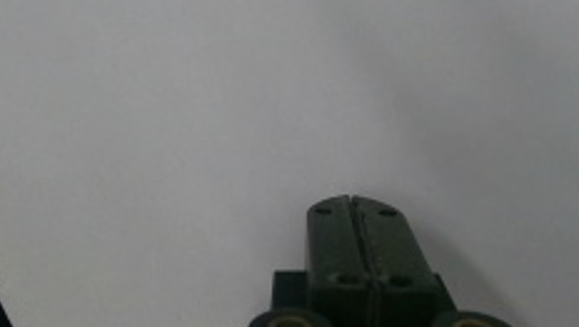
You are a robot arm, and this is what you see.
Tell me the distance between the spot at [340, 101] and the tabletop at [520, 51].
4.0 centimeters
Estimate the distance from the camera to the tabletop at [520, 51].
11.7 centimeters
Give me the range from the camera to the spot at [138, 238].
11.9 centimeters
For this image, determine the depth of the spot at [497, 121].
11.4 centimeters
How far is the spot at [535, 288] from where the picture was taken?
10.5 centimeters
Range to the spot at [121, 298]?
11.7 centimeters
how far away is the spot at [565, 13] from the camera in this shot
11.7 centimeters
